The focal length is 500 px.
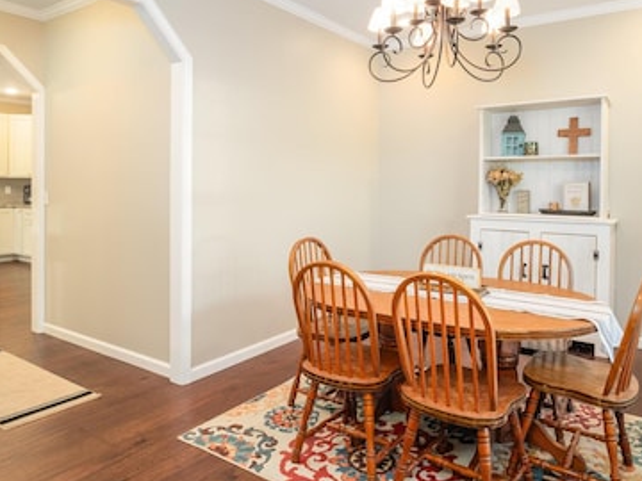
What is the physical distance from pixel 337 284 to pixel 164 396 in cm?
130

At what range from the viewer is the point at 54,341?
4156 millimetres

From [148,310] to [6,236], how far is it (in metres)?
5.92

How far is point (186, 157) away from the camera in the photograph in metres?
3.18

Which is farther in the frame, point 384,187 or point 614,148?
point 384,187

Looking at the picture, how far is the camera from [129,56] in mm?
3539

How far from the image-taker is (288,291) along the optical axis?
165 inches

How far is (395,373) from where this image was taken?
7.43 ft

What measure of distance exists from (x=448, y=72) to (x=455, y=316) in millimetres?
3453

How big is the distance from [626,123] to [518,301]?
2.36m

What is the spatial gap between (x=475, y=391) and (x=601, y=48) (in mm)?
3362

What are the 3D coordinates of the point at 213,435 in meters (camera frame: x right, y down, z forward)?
(-0.55, 0.98, 2.63)

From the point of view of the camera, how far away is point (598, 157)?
3.86 meters

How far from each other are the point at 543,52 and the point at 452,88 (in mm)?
818

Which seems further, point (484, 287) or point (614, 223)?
point (614, 223)

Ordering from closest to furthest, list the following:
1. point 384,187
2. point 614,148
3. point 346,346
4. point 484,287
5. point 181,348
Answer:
point 346,346 < point 484,287 < point 181,348 < point 614,148 < point 384,187

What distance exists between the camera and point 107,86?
12.1ft

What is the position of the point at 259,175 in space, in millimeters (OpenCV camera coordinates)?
(-463, -499, 3764)

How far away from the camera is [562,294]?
104 inches

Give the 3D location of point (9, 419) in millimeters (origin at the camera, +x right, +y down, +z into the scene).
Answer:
(-1692, 965, 2817)

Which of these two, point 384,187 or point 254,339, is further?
point 384,187

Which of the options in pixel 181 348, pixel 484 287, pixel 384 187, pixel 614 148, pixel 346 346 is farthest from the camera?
pixel 384 187

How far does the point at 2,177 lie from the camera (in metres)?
7.58
